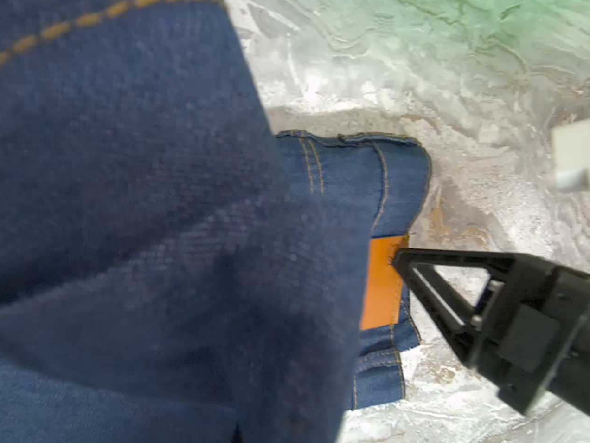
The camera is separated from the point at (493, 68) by 28cm.
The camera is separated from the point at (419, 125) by 26cm.
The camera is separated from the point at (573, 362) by 16cm.
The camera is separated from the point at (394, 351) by 26cm.
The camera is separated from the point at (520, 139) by 31cm.
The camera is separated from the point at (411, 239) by 27cm.
